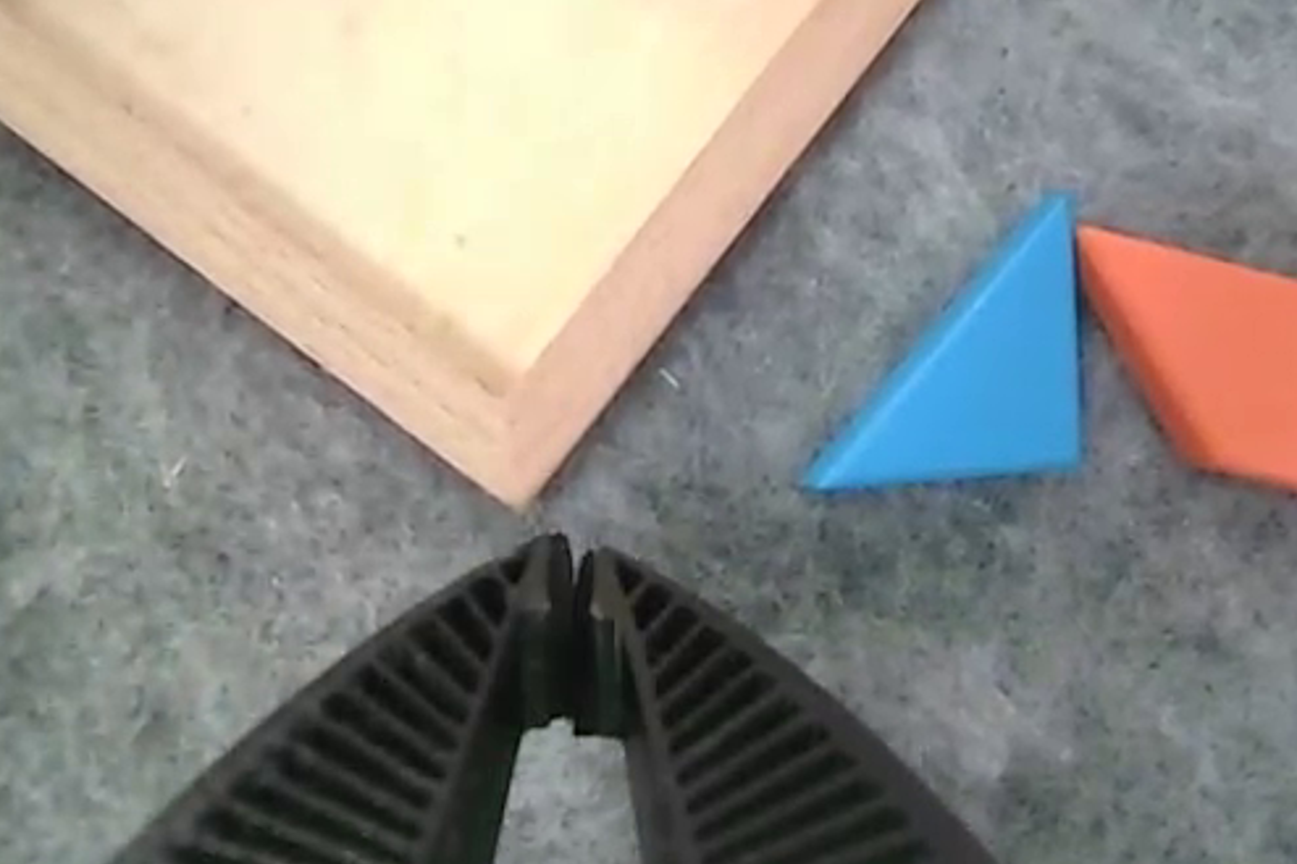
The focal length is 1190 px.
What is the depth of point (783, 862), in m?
0.083
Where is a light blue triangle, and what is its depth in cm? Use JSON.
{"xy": [980, 376], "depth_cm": 14.8}
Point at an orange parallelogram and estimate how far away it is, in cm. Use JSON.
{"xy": [1279, 376], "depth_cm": 15.0}
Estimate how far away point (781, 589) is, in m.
0.152
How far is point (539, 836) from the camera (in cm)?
14.8
